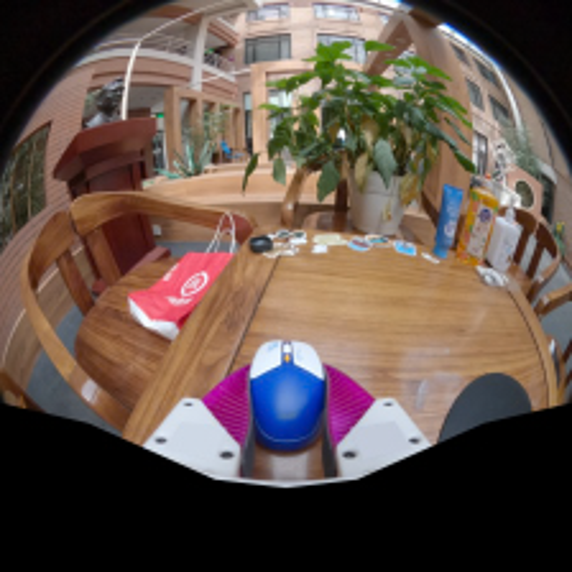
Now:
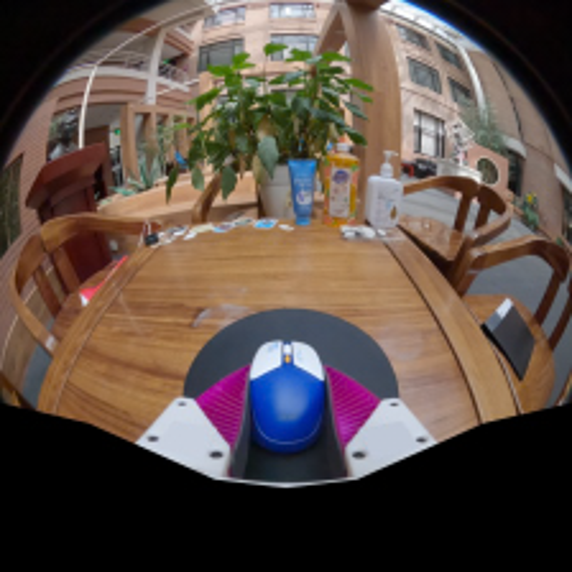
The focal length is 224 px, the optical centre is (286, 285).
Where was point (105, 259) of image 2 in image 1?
[149, 245]
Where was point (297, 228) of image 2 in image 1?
[440, 261]
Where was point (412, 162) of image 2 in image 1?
hidden
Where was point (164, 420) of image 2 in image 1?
on the gripper
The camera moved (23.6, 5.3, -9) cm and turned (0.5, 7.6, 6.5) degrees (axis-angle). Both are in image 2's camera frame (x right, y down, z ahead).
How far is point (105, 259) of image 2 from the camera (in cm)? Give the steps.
Same point in image 1: (149, 245)
Lens distortion: too large to triangulate
Depth: about 131.8 cm
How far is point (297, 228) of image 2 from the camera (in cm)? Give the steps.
Same point in image 1: (440, 261)
Lens distortion: too large to triangulate
Depth: about 51.1 cm
